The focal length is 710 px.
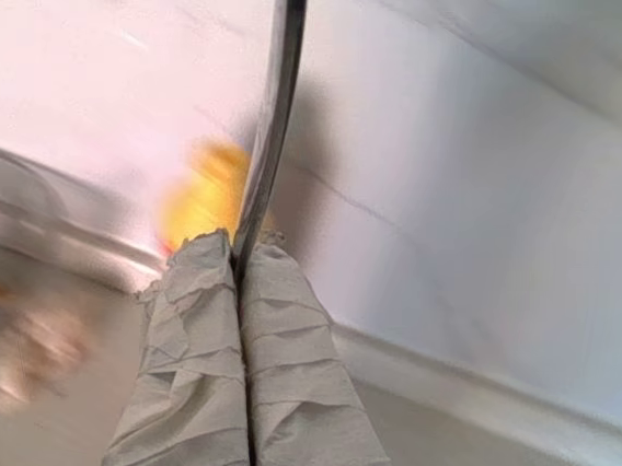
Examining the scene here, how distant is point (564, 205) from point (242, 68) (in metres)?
0.194

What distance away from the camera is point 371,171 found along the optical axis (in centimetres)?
44.7

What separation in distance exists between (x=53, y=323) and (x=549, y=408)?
0.376 m

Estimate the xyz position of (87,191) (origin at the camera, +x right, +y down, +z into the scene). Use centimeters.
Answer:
(-16.2, -3.1, 50.5)

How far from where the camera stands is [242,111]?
432 millimetres

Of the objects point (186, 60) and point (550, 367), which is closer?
point (186, 60)

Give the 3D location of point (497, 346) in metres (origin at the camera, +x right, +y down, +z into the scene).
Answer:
(0.128, 0.081, 0.534)

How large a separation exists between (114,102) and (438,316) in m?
0.267

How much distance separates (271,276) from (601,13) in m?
0.286

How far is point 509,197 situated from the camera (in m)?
0.438

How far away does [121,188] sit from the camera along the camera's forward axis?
49.5cm

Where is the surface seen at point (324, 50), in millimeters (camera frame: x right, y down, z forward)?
(5, -95, 392)

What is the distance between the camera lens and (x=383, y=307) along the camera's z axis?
21.06 inches

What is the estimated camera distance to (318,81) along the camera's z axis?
40.6cm

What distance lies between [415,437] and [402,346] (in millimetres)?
69

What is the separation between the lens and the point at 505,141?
41.1cm

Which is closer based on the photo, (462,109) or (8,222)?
(462,109)

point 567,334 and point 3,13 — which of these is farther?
point 567,334

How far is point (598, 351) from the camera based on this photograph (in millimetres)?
513

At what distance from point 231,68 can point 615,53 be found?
0.186m

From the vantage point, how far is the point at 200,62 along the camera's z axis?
1.350ft
